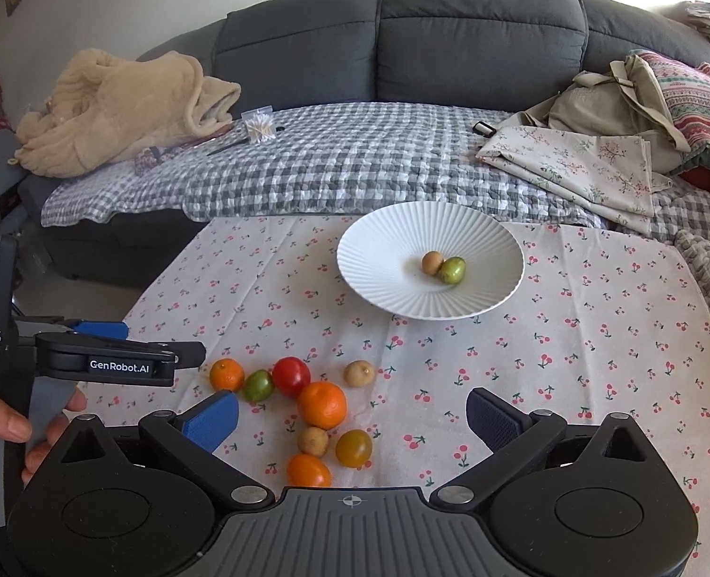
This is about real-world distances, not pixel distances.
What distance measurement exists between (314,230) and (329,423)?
1.085 feet

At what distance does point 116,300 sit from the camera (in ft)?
3.515

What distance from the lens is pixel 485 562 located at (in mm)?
38

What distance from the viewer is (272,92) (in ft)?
3.219

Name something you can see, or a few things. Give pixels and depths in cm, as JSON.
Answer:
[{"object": "pale brown fruit", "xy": [359, 373], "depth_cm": 31.4}, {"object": "yellow-brown tomato", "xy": [353, 447], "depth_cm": 25.9}, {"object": "white plate", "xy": [391, 244], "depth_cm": 45.0}, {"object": "table", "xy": [588, 358], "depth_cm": 29.9}, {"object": "orange tomato", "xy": [308, 470], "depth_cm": 24.6}]

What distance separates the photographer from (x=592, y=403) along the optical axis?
263mm

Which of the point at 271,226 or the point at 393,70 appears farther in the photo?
the point at 393,70

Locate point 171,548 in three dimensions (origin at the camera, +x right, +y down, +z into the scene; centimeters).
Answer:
(-2.8, 3.9, 3.7)

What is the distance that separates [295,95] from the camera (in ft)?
3.171

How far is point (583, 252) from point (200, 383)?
19.99 inches

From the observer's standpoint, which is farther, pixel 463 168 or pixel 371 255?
pixel 463 168

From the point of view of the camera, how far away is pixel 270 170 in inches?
23.81

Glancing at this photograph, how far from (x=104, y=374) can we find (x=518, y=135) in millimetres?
703

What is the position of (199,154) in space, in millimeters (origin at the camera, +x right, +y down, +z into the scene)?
(-412, -362, 831)

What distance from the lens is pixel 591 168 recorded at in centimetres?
49.5

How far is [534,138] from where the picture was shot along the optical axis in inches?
22.62

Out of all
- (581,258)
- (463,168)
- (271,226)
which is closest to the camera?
(581,258)

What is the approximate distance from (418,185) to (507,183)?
0.139 meters
